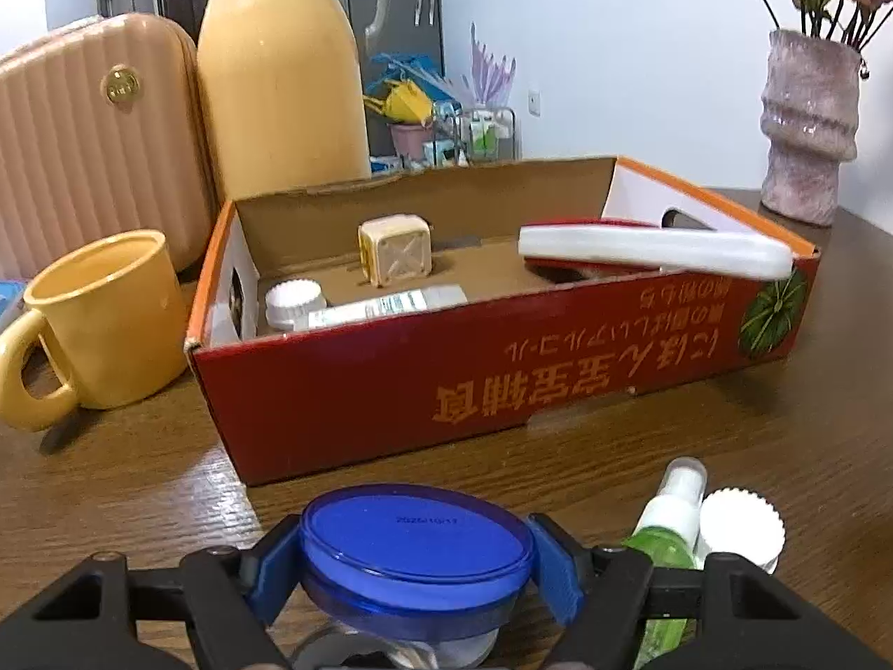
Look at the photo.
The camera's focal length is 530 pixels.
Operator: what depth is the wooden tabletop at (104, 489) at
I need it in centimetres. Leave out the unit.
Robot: 21.8
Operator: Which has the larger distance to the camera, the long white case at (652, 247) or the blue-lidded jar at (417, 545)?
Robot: long white case
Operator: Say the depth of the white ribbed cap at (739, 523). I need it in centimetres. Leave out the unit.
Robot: 16.0
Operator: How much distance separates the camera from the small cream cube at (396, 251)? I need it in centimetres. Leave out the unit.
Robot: 34.5
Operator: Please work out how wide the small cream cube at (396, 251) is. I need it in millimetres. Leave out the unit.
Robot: 49
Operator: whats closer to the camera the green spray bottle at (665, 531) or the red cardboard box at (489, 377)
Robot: green spray bottle
